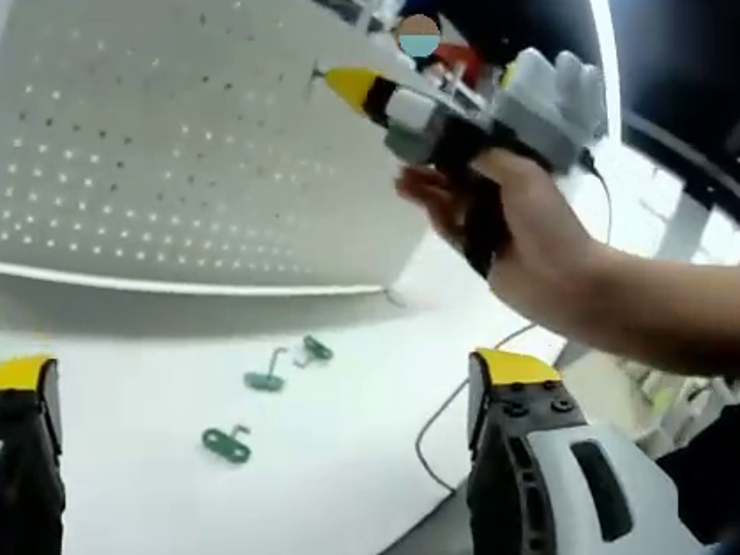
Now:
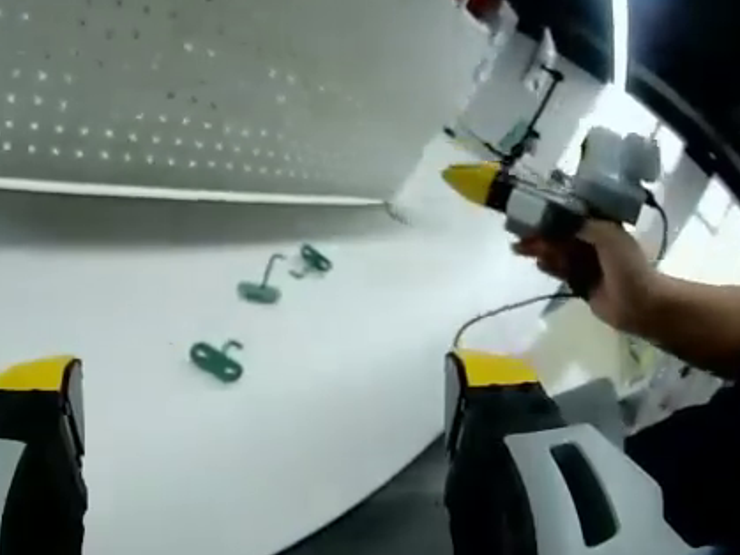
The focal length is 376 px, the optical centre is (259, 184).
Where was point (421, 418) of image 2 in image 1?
[421, 488]
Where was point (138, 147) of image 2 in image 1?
[151, 245]
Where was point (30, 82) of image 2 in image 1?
[51, 179]
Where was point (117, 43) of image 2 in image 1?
[134, 149]
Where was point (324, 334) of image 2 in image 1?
[326, 418]
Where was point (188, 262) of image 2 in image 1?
[198, 353]
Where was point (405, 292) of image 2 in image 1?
[404, 374]
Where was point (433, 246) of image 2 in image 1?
[432, 327]
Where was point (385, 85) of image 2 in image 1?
[383, 180]
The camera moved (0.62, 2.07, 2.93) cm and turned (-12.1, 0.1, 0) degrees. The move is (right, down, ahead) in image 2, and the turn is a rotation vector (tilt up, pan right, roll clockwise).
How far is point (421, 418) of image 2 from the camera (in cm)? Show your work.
Same point in image 1: (421, 488)
Lens distortion: too large to triangulate
Estimated depth ≈ 29.9 cm
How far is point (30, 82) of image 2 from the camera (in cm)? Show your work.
Same point in image 1: (51, 179)
Lens distortion: too large to triangulate
Estimated depth ≈ 27.8 cm
